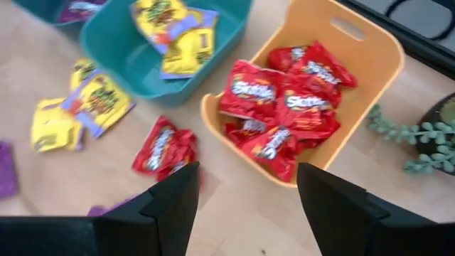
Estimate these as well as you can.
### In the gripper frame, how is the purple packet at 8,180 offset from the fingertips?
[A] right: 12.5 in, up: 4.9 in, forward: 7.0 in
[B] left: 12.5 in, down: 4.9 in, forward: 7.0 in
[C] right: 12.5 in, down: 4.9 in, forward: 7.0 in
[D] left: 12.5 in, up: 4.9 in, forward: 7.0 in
B

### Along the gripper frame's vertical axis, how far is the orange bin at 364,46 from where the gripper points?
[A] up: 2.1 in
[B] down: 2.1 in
A

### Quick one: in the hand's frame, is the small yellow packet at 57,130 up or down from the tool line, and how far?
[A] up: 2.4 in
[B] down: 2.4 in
B

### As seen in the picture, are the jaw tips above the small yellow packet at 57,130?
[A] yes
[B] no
B

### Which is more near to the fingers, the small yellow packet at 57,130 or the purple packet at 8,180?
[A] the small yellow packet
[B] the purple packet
A

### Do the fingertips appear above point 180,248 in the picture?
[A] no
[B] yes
B

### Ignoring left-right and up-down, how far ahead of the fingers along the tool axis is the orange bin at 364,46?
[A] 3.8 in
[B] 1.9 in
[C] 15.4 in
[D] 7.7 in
D

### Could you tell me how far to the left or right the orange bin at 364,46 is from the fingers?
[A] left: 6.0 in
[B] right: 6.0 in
B

